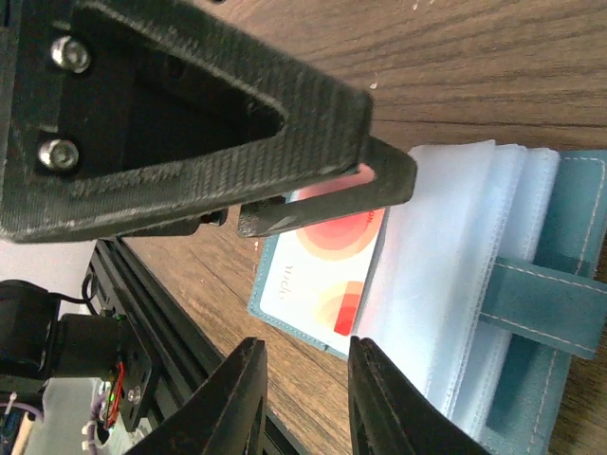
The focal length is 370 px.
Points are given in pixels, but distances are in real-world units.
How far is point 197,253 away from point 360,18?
0.230 metres

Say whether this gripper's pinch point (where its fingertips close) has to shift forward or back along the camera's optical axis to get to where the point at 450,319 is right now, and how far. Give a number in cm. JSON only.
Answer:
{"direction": "forward", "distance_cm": 3.3}

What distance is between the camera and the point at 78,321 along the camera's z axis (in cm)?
36.3

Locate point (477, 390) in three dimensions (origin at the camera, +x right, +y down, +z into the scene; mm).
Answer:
(55, 51, 115)

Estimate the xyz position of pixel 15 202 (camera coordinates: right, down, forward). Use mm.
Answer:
(-62, -5, 79)

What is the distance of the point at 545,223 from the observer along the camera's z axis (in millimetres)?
120

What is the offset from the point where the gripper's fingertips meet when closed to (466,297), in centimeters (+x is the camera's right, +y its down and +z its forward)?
(5.4, -1.1, 3.0)

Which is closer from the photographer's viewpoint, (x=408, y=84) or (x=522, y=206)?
(x=522, y=206)

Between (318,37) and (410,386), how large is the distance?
270 mm

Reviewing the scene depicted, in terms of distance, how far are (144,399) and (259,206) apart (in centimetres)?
26.4

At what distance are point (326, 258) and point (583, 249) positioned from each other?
10.6 centimetres

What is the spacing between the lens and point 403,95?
0.199m

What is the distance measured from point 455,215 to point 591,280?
0.151 ft

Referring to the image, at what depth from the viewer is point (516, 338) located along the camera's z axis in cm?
12.0

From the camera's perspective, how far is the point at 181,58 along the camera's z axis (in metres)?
0.075

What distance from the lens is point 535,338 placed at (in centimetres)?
11.0

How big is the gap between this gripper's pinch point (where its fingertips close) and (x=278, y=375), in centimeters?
13.5

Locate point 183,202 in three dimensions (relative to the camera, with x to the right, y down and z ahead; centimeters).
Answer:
(-2.4, -0.5, 7.6)

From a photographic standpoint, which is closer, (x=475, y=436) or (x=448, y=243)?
(x=475, y=436)

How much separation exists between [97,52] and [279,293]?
148 mm

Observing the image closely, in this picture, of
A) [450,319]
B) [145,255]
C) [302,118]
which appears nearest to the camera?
[302,118]

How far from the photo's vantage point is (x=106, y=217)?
0.078 meters

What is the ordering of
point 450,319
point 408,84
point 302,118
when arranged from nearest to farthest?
1. point 302,118
2. point 450,319
3. point 408,84

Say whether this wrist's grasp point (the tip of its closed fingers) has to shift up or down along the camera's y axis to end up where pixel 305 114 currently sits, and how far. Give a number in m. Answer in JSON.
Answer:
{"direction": "up", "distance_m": 0.056}

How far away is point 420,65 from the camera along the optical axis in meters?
0.195

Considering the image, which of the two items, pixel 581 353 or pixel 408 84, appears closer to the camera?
pixel 581 353

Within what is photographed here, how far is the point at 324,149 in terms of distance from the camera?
7.0cm
